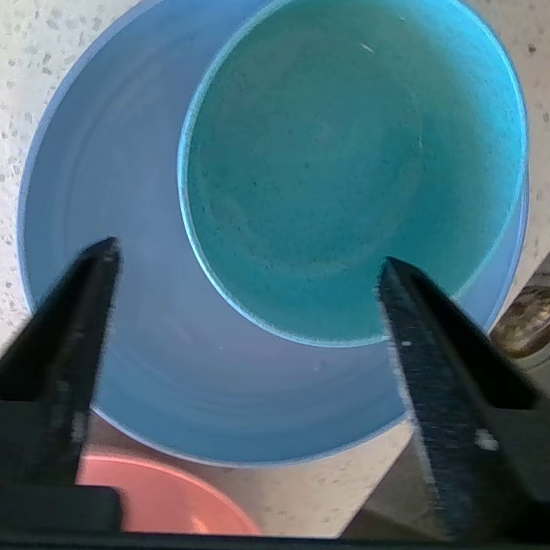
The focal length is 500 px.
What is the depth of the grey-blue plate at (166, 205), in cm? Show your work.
True size ≈ 17.4 cm
Edge pixels: (107, 29), (255, 465)
Size in the image = √((255 - 107)² + (465 - 29)²) = 460 px
Depth = focal length · true size / size in the image = 500 · 17.4 / 460 = 18.9 cm
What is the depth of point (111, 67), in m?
0.16
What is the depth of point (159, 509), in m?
0.23
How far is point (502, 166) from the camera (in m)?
0.17
